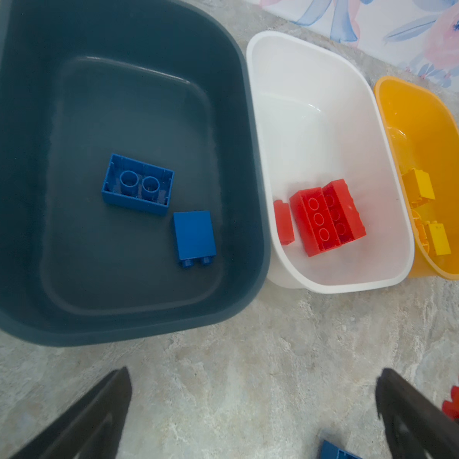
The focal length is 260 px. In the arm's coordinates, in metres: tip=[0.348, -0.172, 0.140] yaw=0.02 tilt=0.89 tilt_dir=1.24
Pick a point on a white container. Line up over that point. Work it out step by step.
White container: at (323, 140)
Where the gripper would land: (186, 359)
Gap right in the picture ≈ 0.154 m
Gap up in the picture ≈ 0.238 m
Picture right, in the arm's axes = (cos(yaw), sin(yaw)) = (cos(0.02), sin(0.02)) = (1.000, 0.020)
Picture up, in the arm's axes = (-sin(yaw), cos(yaw)) = (-0.020, 1.000)
Move = gap right × picture right + gap up × picture up = 0.154 × (1.000, 0.020) + 0.238 × (-0.020, 1.000) = (0.149, 0.241) m
Goal = tip + move = (0.348, -0.172) + (0.149, 0.241) = (0.497, 0.069) m
Length of the move = √(0.149² + 0.241²) = 0.283 m
Lined up to begin with (within 0.02 m)? 0.283 ≥ 0.02, so no
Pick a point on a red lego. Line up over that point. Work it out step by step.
Red lego: at (282, 215)
Where the gripper would land: (186, 359)
Gap right in the picture ≈ 0.081 m
Gap up in the picture ≈ 0.121 m
Picture right, in the arm's axes = (cos(yaw), sin(yaw)) = (cos(0.02), sin(0.02)) = (1.000, 0.020)
Picture up, in the arm's axes = (-sin(yaw), cos(yaw)) = (-0.020, 1.000)
Move = gap right × picture right + gap up × picture up = 0.081 × (1.000, 0.020) + 0.121 × (-0.020, 1.000) = (0.079, 0.123) m
Goal = tip + move = (0.348, -0.172) + (0.079, 0.123) = (0.427, -0.049) m
Length of the move = √(0.079² + 0.123²) = 0.146 m
Lined up to begin with (within 0.02 m)? 0.146 ≥ 0.02, so no
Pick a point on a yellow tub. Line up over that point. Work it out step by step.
Yellow tub: at (423, 132)
Where the gripper would land: (186, 359)
Gap right in the picture ≈ 0.330 m
Gap up in the picture ≈ 0.289 m
Picture right, in the arm's axes = (cos(yaw), sin(yaw)) = (cos(0.02), sin(0.02)) = (1.000, 0.020)
Picture up, in the arm's axes = (-sin(yaw), cos(yaw)) = (-0.020, 1.000)
Move = gap right × picture right + gap up × picture up = 0.330 × (1.000, 0.020) + 0.289 × (-0.020, 1.000) = (0.324, 0.296) m
Goal = tip + move = (0.348, -0.172) + (0.324, 0.296) = (0.672, 0.124) m
Length of the move = √(0.324² + 0.296²) = 0.439 m
Lined up to begin with (within 0.02 m)? 0.439 ≥ 0.02, so no
